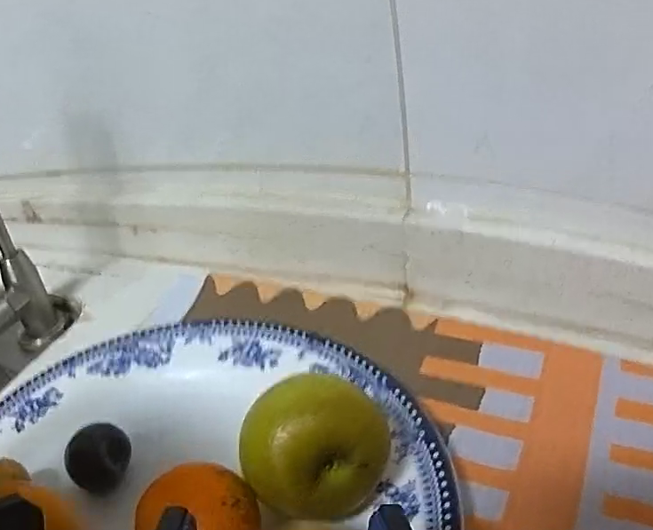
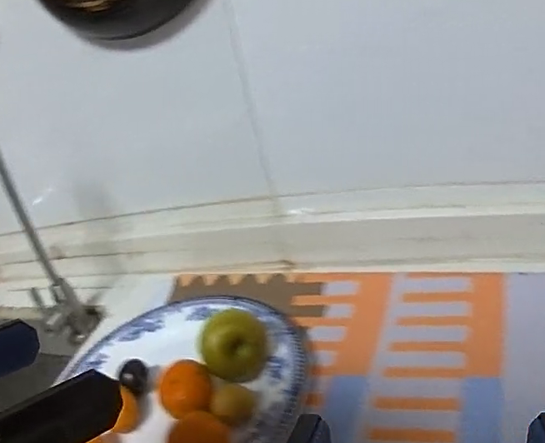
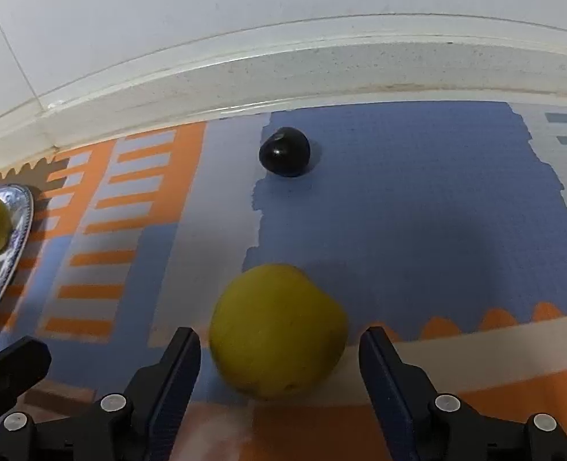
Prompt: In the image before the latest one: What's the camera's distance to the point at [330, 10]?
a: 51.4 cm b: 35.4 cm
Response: b

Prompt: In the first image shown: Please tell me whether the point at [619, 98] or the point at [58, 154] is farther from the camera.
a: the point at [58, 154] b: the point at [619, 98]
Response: a

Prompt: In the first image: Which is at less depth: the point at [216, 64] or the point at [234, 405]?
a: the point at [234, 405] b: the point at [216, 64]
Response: a

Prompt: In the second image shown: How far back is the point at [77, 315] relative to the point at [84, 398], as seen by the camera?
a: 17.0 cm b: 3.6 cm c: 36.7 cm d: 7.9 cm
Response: c

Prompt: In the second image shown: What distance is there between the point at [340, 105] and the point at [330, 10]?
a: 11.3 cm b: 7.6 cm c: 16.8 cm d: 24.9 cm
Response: b

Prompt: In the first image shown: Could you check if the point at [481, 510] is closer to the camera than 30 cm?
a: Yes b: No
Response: a

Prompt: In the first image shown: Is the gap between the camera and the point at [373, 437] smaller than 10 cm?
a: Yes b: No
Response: b

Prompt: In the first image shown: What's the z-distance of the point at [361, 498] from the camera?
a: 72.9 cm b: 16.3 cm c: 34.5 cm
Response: b

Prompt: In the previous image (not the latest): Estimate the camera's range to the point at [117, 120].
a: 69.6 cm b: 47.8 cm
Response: b

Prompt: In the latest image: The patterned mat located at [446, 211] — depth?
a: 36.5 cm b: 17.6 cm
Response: b

